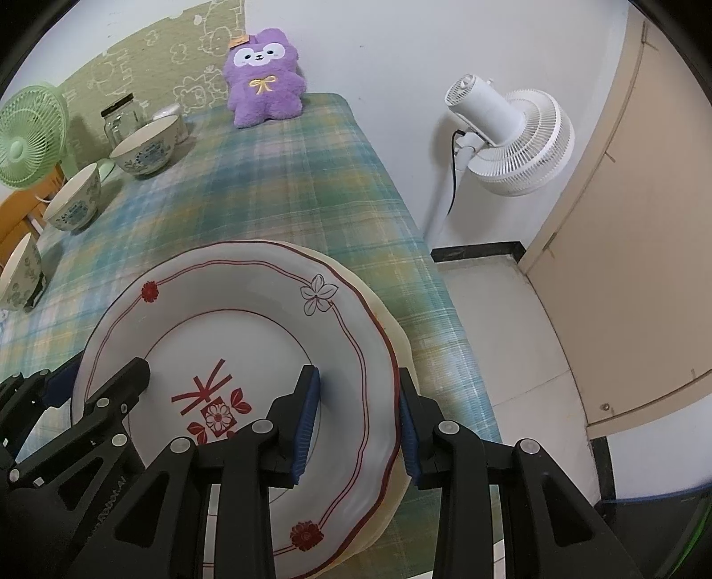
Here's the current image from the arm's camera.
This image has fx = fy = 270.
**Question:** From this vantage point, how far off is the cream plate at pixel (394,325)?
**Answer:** around 0.130 m

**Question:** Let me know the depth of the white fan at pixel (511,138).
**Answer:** around 0.412 m

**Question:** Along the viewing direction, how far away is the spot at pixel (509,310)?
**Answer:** around 1.056 m

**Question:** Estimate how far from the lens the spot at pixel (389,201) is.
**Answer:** around 0.259 m

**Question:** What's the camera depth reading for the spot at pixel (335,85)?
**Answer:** around 0.455 m

